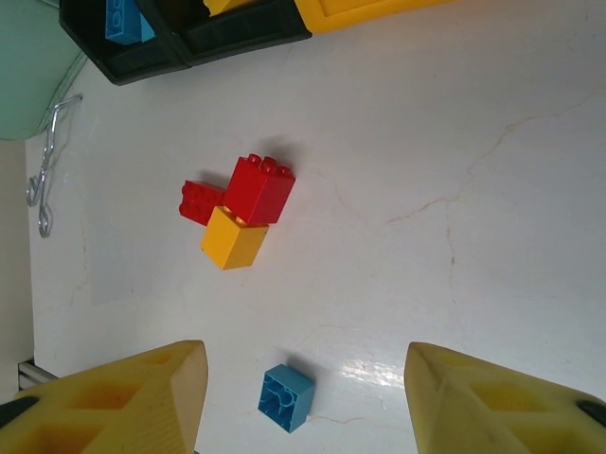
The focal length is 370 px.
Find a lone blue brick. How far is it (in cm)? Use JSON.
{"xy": [287, 397], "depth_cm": 27.1}
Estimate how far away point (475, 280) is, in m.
0.20
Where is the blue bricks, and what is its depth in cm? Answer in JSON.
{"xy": [121, 21], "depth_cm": 33.1}
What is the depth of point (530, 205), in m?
0.19
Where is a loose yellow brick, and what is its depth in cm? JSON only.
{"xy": [234, 238], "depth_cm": 27.0}
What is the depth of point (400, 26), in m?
0.22
